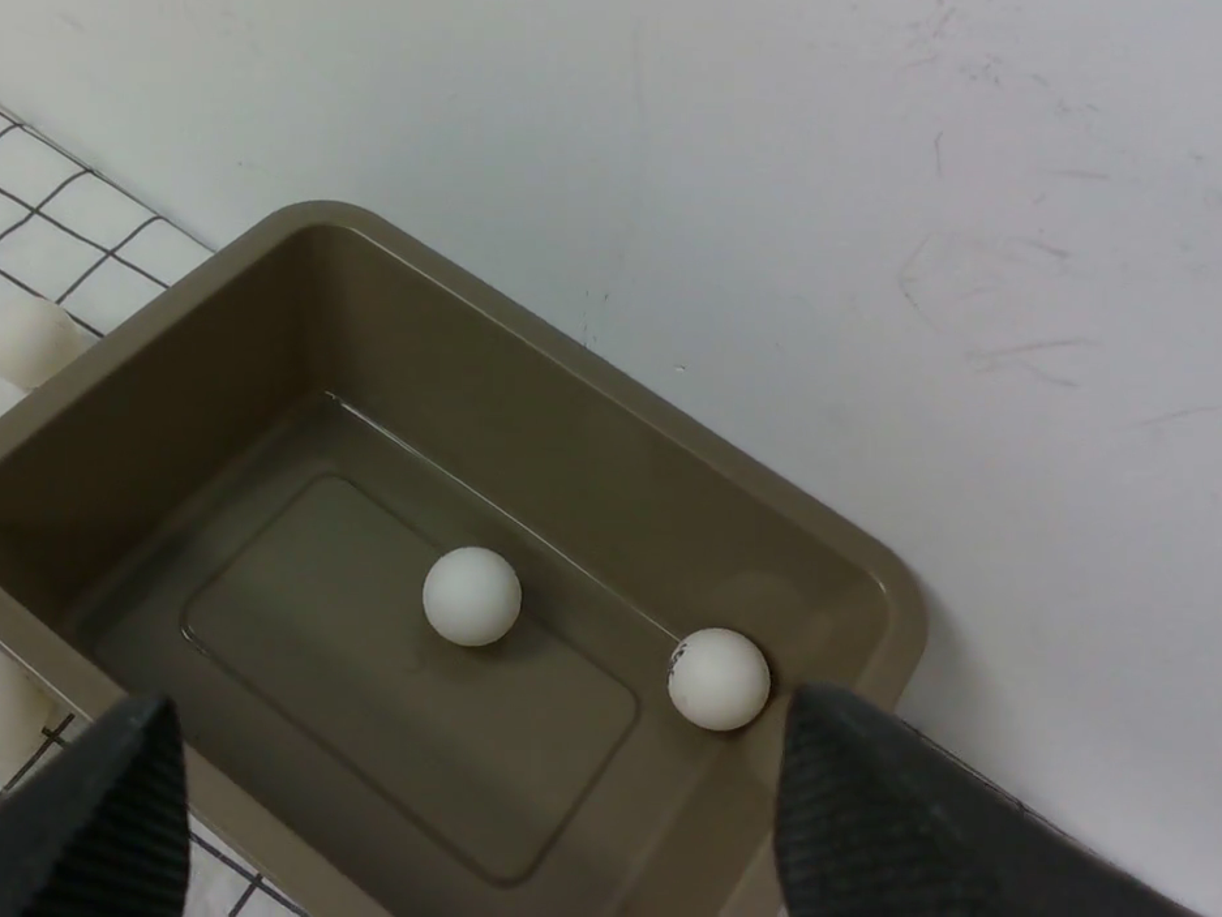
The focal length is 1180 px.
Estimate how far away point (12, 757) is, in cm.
44.7
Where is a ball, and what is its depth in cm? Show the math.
Position in the image: (470, 592)
Endpoints: (472, 547), (472, 646)
Size in pixels = 646 - 547 = 99 px
Actual size ~ 4.1 cm
Depth = focal length * actual size / size in pixels = 1180 * 4.1 / 99 = 48.9 cm
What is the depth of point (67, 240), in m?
0.60
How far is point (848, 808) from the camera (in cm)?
10.2
